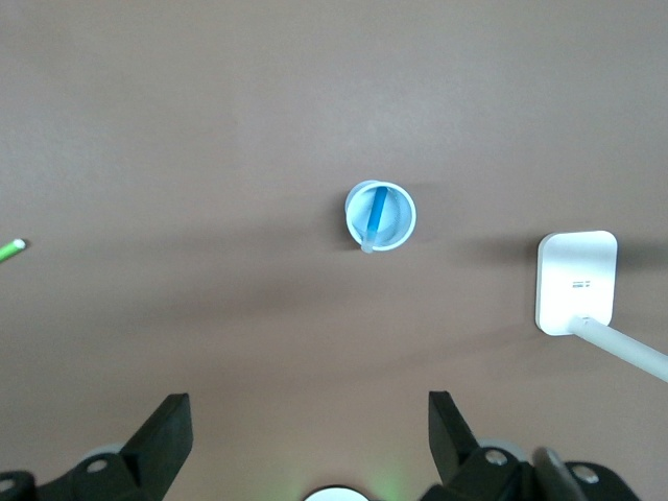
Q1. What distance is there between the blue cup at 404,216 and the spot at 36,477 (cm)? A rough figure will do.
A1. approximately 77 centimetres

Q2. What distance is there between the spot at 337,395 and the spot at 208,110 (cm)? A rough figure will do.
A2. approximately 50 centimetres

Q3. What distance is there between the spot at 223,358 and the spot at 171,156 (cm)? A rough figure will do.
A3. approximately 33 centimetres

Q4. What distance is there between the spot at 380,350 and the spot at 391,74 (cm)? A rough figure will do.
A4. approximately 43 centimetres

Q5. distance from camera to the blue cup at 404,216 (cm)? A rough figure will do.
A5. approximately 56 centimetres

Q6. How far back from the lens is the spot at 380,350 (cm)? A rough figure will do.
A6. approximately 67 centimetres

